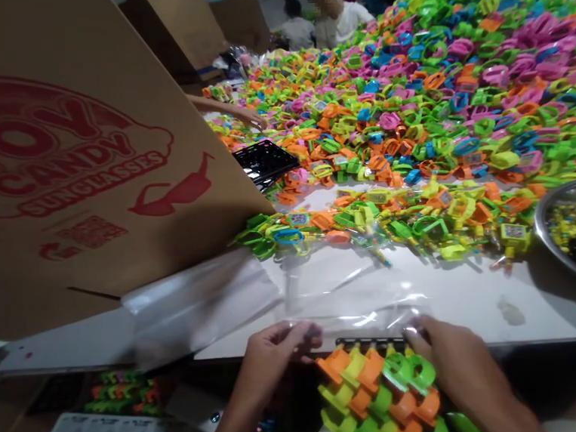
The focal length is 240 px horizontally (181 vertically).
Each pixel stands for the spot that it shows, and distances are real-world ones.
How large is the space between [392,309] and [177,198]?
1.518 feet

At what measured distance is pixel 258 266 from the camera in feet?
1.775

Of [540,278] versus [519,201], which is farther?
[519,201]

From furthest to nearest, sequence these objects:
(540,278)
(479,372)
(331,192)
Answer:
(331,192) → (540,278) → (479,372)

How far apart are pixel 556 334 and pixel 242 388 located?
1.495 ft

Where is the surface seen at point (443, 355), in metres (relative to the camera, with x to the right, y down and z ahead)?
(0.180, 0.217, 0.235)

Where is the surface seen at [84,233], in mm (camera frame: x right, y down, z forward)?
(-321, 40, 458)

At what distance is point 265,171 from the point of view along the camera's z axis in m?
0.612

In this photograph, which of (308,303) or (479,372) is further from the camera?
(308,303)

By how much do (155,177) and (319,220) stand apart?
31.3cm

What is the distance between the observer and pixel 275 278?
509 millimetres

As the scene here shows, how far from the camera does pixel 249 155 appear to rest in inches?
25.20

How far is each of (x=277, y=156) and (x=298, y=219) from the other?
24.6 centimetres

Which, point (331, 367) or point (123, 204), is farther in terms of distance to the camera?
point (123, 204)

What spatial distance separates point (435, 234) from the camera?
45.6 centimetres

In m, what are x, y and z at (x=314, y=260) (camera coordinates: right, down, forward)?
(0.061, 0.129, 0.506)

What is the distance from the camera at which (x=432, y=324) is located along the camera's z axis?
275 millimetres

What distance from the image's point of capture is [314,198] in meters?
0.674

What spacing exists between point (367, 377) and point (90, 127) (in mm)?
512

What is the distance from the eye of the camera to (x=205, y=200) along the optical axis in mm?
506

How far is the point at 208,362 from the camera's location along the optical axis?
0.427 meters

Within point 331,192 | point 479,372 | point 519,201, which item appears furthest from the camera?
point 331,192

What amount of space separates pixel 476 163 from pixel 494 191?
0.541 feet
